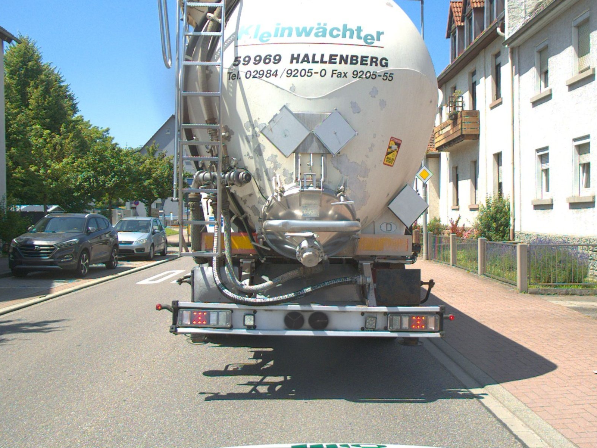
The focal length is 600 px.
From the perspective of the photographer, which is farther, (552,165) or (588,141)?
(552,165)

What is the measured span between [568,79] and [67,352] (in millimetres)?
14211

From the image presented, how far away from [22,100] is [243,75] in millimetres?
42301

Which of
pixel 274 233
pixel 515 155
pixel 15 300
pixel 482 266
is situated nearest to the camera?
pixel 274 233

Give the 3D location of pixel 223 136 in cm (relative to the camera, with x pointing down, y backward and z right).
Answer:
(-72, -522, -65)

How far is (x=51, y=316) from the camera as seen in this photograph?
10104 mm

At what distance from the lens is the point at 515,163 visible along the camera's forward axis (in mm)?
19699

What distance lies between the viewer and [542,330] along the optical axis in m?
7.87

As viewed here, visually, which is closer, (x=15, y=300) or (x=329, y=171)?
(x=329, y=171)

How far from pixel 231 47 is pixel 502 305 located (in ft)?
22.4

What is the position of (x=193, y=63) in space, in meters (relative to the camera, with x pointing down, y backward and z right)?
(-1.38, -5.42, -0.95)

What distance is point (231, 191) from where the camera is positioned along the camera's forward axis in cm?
536

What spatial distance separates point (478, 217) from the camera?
20.5m

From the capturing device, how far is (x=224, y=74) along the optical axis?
5.15 m

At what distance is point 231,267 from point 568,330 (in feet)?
16.3

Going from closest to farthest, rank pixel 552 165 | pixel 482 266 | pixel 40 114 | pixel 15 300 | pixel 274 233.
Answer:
pixel 274 233
pixel 15 300
pixel 482 266
pixel 552 165
pixel 40 114

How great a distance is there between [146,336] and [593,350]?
539 centimetres

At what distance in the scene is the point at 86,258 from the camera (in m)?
16.2

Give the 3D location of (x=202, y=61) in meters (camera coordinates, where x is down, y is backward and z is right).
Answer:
(-1.37, -5.33, -0.85)

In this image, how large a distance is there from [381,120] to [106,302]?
805cm

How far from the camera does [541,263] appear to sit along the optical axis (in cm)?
1288

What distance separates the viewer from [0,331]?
8833 mm

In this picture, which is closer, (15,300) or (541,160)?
(15,300)
